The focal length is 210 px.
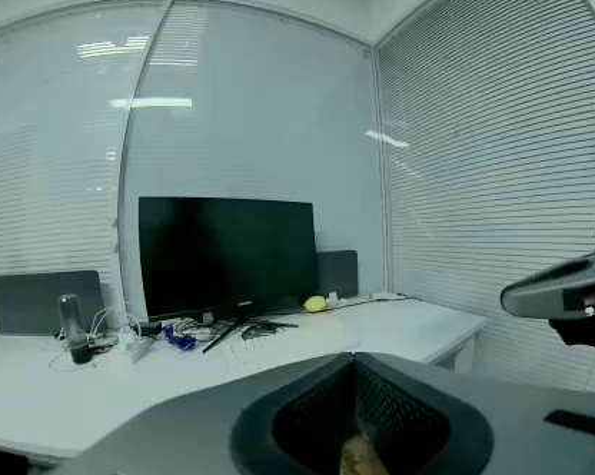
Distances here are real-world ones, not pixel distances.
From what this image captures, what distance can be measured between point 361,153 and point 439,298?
2.791 ft

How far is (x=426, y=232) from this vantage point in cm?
89.2

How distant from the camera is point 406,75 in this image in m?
0.930

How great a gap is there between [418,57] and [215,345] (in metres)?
1.573

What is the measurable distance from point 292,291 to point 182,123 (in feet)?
2.687

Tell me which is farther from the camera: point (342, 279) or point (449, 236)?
point (342, 279)

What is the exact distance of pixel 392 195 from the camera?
110.7cm

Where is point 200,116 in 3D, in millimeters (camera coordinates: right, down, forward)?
(-426, -503, 860)

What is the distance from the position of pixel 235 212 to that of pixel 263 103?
56.2 centimetres

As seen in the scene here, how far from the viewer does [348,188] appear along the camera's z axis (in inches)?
42.16

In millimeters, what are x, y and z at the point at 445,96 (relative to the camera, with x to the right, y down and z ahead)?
(629, -665, 730)

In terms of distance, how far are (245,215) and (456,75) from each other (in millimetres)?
1072

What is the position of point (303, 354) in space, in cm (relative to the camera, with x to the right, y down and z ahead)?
(0.6, 32.1, 55.8)

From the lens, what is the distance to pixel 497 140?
1.775ft

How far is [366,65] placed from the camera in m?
1.107

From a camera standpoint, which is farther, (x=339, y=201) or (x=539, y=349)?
(x=339, y=201)

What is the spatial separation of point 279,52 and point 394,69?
660 millimetres

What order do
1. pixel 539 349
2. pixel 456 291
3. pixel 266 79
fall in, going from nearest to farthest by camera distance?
pixel 539 349
pixel 456 291
pixel 266 79

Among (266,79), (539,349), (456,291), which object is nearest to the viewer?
(539,349)

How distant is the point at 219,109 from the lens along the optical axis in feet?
2.892

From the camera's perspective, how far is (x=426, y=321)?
25.66 inches

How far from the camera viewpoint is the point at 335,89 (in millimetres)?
1046

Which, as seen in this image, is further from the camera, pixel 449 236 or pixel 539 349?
pixel 449 236
